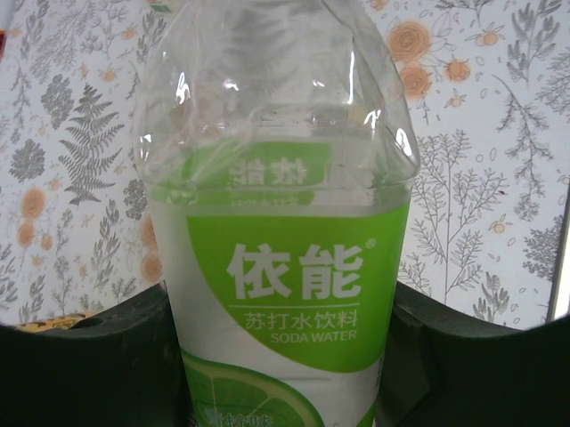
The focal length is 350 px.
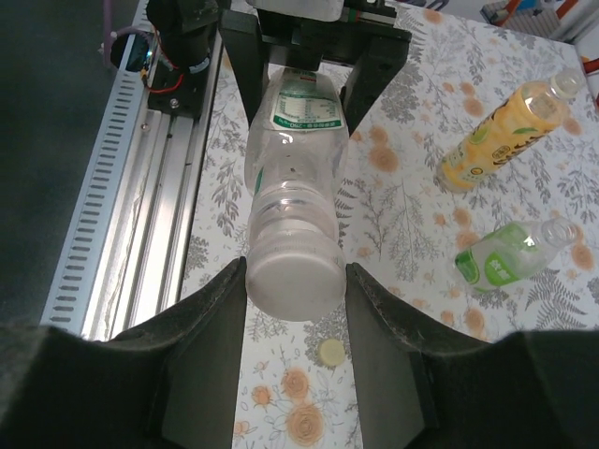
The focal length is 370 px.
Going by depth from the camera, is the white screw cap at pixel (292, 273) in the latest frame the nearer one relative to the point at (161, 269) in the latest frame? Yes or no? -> Yes.
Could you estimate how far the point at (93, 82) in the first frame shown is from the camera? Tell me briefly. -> Close to 44.4 centimeters.
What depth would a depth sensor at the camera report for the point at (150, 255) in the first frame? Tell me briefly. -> Roughly 39.0 centimeters from the viewpoint.
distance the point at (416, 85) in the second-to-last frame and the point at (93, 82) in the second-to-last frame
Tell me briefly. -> Just about 38.9 centimeters.
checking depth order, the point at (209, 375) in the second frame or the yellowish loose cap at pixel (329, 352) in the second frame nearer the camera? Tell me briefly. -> Going with the point at (209, 375) in the second frame.
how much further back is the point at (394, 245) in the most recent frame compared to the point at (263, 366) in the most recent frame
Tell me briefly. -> 9.3 centimeters.
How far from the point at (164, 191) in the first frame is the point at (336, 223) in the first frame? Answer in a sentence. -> I'd say 3.3 centimeters.
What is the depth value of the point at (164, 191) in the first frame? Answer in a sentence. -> It's 6.7 centimeters away.
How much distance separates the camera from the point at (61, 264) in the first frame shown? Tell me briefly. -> Somewhere near 42.6 centimeters.
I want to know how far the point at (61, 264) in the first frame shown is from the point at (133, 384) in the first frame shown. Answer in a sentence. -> The distance is about 43.7 centimeters.
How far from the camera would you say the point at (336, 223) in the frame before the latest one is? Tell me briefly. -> Depth: 6.4 centimeters.
